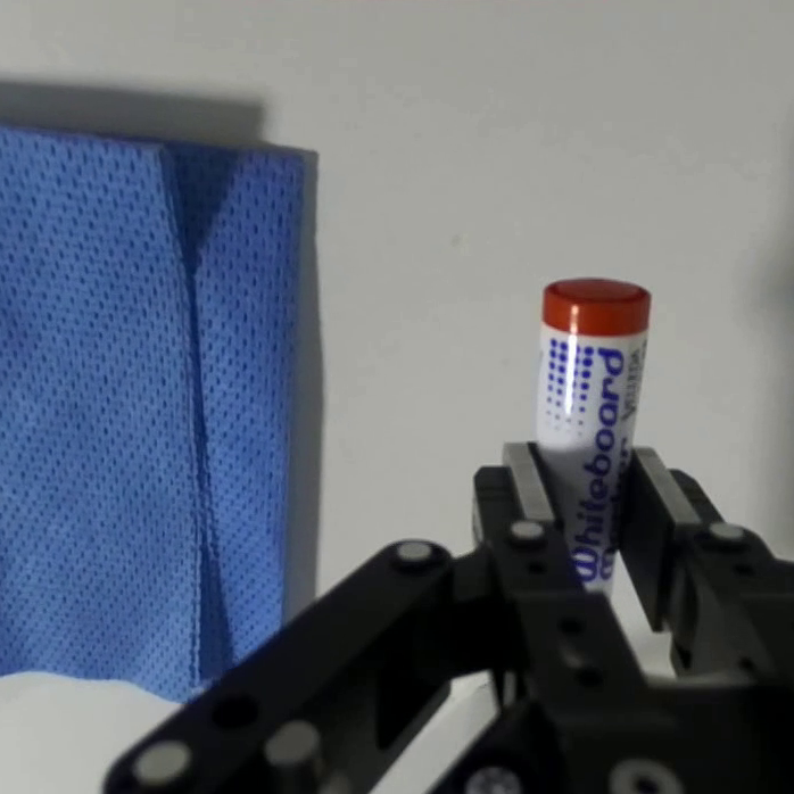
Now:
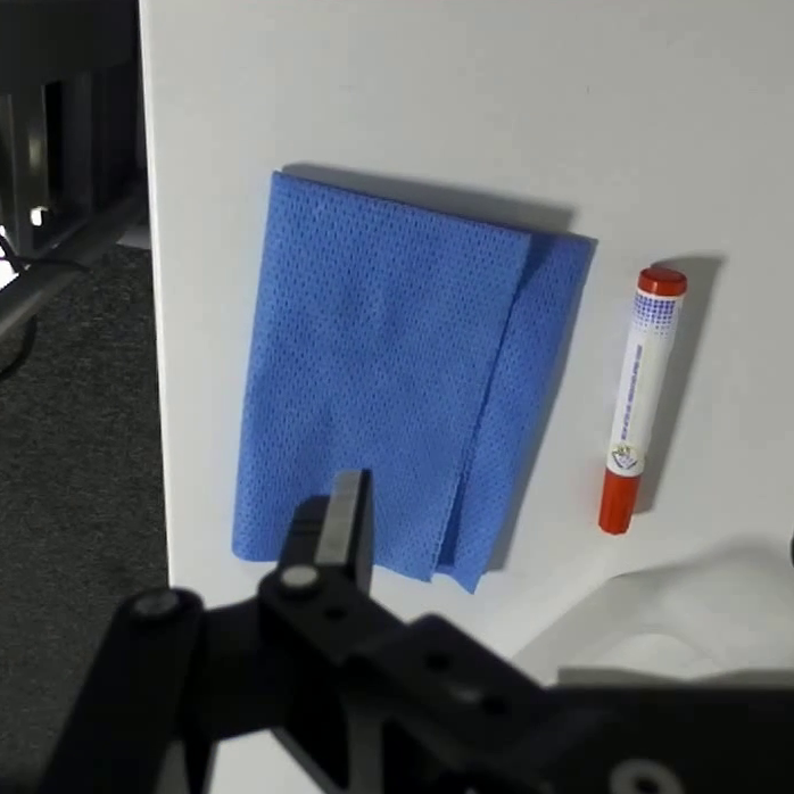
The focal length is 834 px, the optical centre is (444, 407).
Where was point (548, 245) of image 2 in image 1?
[226, 167]
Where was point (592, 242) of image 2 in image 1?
[306, 158]
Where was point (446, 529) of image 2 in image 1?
[200, 629]
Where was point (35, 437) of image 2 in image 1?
hidden
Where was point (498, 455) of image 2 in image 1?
[248, 517]
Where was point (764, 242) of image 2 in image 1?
[611, 127]
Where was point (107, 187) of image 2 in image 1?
hidden
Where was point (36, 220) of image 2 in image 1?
out of view
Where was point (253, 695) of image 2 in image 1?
on the gripper
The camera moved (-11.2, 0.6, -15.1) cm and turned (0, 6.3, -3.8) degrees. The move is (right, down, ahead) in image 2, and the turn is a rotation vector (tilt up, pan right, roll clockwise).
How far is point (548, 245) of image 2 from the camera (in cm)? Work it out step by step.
In image 1: (226, 167)
Lens distortion: small
Corrected for the turn = (226, 167) rotated by (0, -6.3, 3.8) degrees = (142, 141)
Disparity in x = 142 - 548 = -406 px
Pixels from centre = 142 - 444 = -302 px
Depth = (focal length · move right - pixels from centre · move ahead) / disparity = (834 · (-11.2) - (-302) · (-15.1)) / (-406) = (-9340.8 - 4560.2) / (-406) = -13901 / (-406) = 34.2 cm
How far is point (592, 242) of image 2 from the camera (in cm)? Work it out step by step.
In image 1: (306, 158)
Lens distortion: small
Corrected for the turn = (306, 158) rotated by (0, -6.3, 3.8) degrees = (227, 140)
Disparity in x = 227 - 592 = -365 px
Pixels from centre = 227 - 444 = -217 px
Depth = (focal length · move right - pixels from centre · move ahead) / disparity = (834 · (-11.2) - (-217) · (-15.1)) / (-365) = (-9340.8 - 3276.7) / (-365) = -12617.5 / (-365) = 34.6 cm
